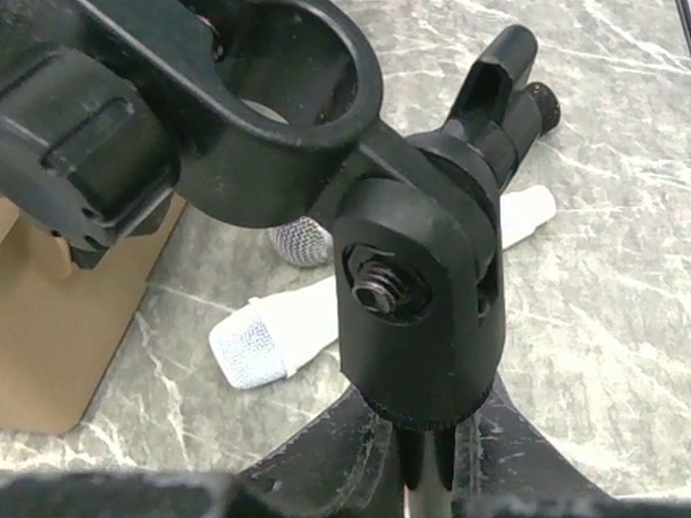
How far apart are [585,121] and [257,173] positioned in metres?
0.506

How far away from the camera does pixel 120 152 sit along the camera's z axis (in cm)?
6.9

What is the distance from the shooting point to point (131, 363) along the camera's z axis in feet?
1.469

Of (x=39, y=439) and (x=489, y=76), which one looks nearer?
(x=489, y=76)

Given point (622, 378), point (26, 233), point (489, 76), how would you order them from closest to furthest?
point (489, 76)
point (26, 233)
point (622, 378)

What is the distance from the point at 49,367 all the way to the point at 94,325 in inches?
1.54

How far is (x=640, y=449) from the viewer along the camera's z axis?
1.180 feet

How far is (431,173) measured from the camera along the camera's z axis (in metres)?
0.079

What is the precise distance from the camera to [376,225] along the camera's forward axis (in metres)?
0.076

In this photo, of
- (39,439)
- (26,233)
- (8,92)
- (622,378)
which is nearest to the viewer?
(8,92)

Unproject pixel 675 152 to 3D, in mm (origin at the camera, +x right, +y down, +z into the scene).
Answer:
(250, -82, 497)

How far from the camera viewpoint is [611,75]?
1.849 feet

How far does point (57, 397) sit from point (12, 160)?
0.357 m

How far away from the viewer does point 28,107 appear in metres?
0.066

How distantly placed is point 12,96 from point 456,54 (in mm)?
580

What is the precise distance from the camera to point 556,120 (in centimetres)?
51.0

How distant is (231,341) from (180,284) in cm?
10.0

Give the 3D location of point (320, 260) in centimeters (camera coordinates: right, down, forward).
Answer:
(-1.4, 0.1, 45.9)

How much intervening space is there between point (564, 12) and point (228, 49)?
62.4 centimetres

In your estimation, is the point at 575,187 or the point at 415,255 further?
the point at 575,187

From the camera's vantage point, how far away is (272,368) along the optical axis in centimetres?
39.6

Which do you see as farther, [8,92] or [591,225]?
[591,225]

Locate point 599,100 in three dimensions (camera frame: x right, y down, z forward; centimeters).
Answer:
(20.7, -13.0, 54.5)
